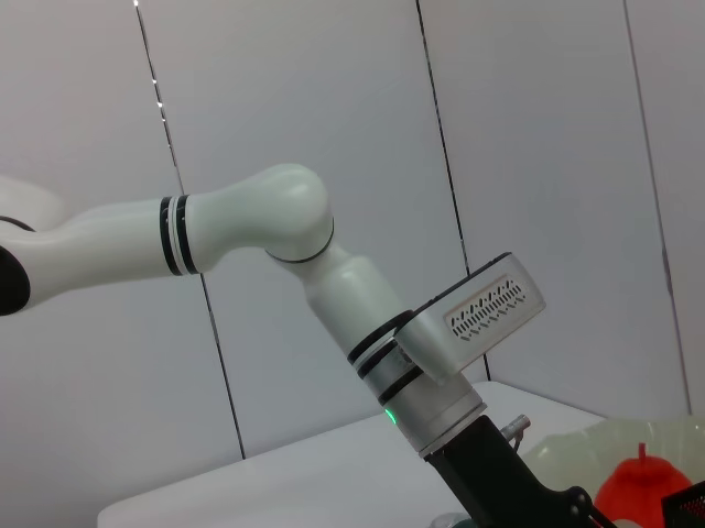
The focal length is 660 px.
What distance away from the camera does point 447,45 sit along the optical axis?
941 mm

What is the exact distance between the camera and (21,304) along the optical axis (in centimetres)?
46.5

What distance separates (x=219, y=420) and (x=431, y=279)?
37.3 cm

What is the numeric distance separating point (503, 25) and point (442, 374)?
545mm

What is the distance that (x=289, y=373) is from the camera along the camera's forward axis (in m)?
0.96

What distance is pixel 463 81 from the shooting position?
3.041ft

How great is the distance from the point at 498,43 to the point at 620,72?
21.1cm

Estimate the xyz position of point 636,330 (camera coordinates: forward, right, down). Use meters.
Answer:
(0.731, 0.299, 0.071)

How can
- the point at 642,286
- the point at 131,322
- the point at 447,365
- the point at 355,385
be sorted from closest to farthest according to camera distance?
1. the point at 447,365
2. the point at 642,286
3. the point at 131,322
4. the point at 355,385

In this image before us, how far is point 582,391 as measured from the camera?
2.781 ft

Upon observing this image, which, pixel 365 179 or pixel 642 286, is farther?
pixel 365 179

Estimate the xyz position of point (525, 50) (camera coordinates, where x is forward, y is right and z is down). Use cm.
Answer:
(78.7, 19.3, -25.3)

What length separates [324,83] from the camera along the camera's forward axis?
95.2 cm

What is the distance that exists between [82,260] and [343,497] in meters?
0.42

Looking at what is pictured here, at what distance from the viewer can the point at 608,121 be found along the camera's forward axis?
691mm

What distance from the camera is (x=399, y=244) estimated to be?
100.4 cm

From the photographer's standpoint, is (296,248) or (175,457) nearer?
(296,248)

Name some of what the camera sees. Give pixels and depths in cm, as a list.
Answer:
- orange [643,483]: 52.8 cm
- fruit plate [596,455]: 65.0 cm
